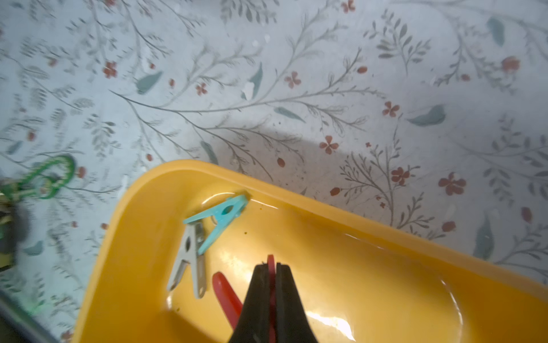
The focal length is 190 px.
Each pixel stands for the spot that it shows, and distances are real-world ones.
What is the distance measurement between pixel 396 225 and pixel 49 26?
0.416 metres

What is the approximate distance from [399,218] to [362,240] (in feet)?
0.108

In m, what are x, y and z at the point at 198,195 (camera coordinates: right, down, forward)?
(-0.063, 0.022, 0.166)

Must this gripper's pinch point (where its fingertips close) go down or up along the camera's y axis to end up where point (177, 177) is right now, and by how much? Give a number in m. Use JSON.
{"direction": "up", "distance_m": 0.045}

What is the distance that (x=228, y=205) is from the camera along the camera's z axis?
0.156 meters

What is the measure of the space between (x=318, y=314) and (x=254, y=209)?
9.0 cm

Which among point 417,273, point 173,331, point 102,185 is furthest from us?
point 102,185

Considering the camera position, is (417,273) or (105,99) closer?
(417,273)

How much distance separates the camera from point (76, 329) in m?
0.109

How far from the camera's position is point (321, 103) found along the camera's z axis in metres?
0.166

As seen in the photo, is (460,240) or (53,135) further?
(53,135)

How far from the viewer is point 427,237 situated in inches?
5.65

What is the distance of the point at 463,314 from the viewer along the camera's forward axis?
5.21 inches

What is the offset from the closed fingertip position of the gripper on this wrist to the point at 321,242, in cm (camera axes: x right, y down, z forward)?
(3.9, 0.4, 5.6)

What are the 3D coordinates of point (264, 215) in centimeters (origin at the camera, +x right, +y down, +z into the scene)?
(-0.6, 3.7, 16.1)

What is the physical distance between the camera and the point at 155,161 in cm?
18.8

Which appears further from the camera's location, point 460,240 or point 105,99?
point 105,99

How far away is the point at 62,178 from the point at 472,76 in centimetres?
38.3

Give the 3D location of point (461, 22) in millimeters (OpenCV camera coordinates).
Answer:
(152, -108, 152)

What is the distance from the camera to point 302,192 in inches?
6.34

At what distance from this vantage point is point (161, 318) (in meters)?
0.161

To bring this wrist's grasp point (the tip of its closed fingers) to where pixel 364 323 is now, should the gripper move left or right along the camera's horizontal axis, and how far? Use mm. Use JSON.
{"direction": "right", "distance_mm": 68}

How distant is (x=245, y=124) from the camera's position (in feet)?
0.577

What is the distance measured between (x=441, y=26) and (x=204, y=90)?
20.9 cm

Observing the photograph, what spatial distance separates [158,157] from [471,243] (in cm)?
26.7

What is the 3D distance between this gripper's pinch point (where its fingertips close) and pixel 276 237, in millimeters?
62

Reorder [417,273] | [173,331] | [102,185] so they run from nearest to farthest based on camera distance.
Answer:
1. [417,273]
2. [173,331]
3. [102,185]
